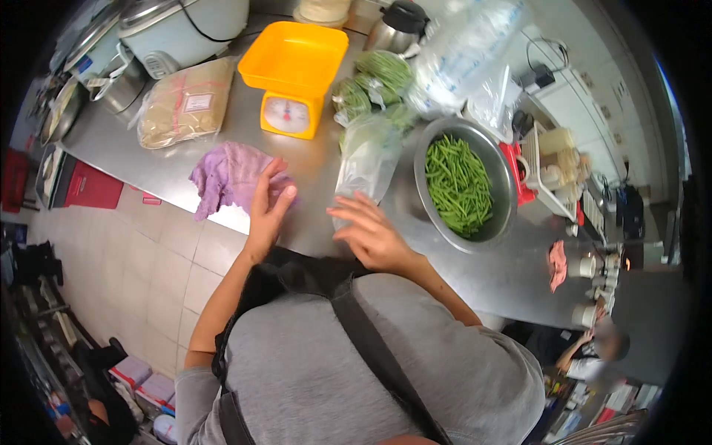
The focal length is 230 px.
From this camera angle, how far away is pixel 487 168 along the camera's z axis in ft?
1.646

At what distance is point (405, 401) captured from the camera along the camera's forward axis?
13.4cm

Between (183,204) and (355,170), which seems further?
(183,204)

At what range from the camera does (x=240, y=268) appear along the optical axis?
1.069ft

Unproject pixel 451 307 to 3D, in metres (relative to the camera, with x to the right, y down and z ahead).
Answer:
(0.172, 0.126, 0.340)

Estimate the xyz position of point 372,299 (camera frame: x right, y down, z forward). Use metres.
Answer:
(0.025, 0.072, 0.237)

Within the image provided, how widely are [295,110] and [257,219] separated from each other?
0.218m

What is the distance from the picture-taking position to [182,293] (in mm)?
1051

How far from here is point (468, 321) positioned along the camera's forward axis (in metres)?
0.338

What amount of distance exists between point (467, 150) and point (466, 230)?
7.54 inches

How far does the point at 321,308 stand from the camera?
23.4cm

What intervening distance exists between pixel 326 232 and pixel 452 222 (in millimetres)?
272

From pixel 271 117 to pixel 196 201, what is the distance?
0.230 metres

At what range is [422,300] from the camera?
23.5 centimetres

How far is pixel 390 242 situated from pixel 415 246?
203mm

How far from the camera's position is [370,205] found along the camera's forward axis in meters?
0.350

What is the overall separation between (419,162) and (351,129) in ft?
0.454

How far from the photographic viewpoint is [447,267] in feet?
1.673

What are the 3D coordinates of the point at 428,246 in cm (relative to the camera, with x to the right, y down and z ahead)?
(18.2, 3.4, 50.3)
